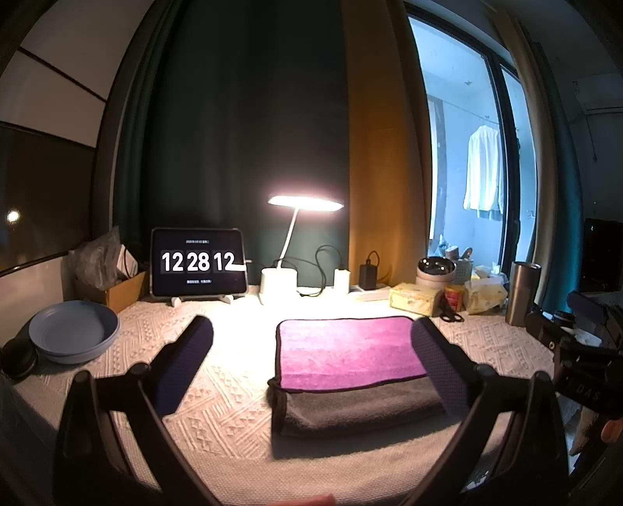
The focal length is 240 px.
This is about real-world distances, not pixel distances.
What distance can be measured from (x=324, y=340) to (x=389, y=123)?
0.599m

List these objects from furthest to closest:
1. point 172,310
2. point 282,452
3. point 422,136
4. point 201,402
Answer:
point 422,136, point 172,310, point 201,402, point 282,452

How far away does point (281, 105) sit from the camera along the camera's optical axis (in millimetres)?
564

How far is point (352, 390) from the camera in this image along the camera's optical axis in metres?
0.267

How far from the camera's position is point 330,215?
64.9 centimetres

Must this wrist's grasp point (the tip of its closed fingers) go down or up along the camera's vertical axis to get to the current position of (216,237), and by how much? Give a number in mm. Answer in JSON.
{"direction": "up", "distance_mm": 72}

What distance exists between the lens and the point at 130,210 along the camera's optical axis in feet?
1.722

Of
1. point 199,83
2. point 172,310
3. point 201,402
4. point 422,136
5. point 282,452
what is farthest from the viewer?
point 422,136

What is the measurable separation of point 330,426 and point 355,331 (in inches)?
10.30

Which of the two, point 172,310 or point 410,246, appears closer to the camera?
point 172,310

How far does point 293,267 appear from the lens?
26.05 inches

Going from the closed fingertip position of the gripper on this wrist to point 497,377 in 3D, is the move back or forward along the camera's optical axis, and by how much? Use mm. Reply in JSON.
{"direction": "back", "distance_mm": 76}

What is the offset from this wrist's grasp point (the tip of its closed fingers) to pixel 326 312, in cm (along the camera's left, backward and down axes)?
(-3.6, -41.3, 10.7)

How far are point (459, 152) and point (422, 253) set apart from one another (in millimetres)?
2009

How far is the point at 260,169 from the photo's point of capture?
0.605 metres

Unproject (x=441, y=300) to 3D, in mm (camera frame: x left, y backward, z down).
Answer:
(-346, -553, 129)

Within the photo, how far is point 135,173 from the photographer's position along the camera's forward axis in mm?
506

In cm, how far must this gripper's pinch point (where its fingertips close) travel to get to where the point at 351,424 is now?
16.5

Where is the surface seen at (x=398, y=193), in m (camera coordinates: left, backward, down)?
(-0.250, -0.636, -0.167)

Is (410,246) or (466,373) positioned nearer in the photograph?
(466,373)

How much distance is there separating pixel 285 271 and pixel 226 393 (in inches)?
15.46

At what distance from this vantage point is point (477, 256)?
2.099 metres

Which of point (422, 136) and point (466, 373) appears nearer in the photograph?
point (466, 373)

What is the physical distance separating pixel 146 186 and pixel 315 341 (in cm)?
60.6

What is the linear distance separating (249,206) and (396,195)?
41.3 cm

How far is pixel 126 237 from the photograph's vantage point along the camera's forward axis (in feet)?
1.734

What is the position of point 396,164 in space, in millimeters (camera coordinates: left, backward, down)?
(-246, -619, -251)
